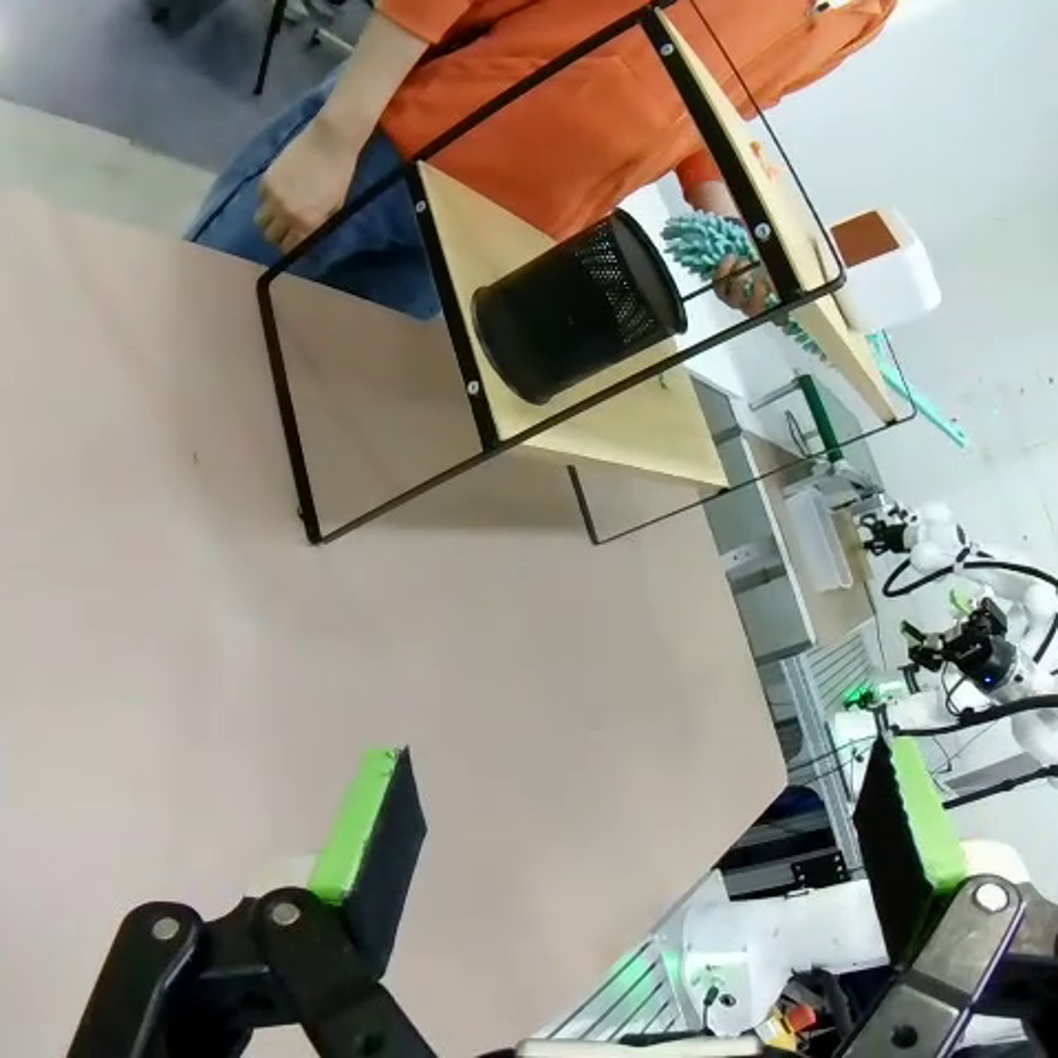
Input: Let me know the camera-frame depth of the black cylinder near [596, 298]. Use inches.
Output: Roughly 15.9 in from the viewpoint.
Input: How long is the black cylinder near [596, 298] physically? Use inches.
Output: Maybe 4.3 in.
